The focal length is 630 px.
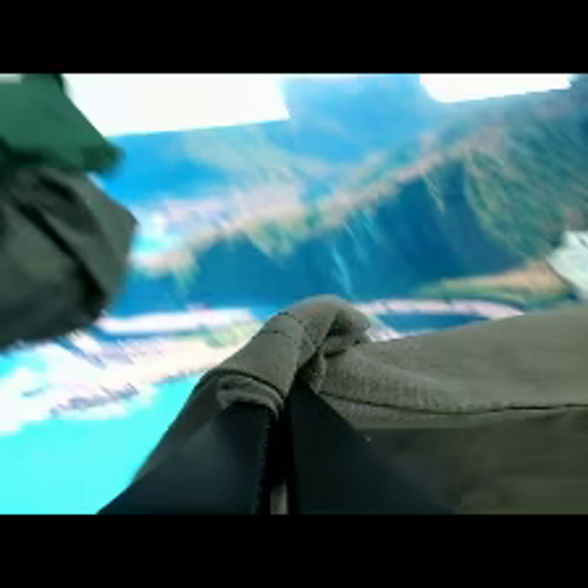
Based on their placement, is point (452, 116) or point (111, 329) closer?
point (111, 329)

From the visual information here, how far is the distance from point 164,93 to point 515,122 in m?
0.569

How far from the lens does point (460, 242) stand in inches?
35.06

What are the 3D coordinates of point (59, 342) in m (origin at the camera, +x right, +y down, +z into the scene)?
(-0.244, 0.044, 0.716)

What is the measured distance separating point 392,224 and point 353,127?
180 millimetres

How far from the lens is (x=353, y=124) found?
96.1cm

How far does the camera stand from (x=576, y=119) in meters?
1.066

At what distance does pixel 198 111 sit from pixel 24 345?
0.424 meters

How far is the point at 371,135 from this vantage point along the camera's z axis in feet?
3.144

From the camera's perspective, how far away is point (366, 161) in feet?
3.053

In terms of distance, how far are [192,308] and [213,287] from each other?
4.0cm

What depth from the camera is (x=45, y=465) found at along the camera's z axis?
2.147 ft

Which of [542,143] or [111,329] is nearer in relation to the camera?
[111,329]

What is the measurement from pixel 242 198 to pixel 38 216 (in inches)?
11.83

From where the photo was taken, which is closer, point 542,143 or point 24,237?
point 24,237

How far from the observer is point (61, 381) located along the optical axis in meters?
0.695

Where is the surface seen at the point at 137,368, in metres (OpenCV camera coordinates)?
(-0.155, 0.074, 0.718)

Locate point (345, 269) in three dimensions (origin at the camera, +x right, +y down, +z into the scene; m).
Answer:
(0.094, -0.046, 0.833)

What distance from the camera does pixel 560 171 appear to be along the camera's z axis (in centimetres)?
99.7

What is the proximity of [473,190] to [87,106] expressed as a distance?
57.2 cm

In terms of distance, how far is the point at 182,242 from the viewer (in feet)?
2.647
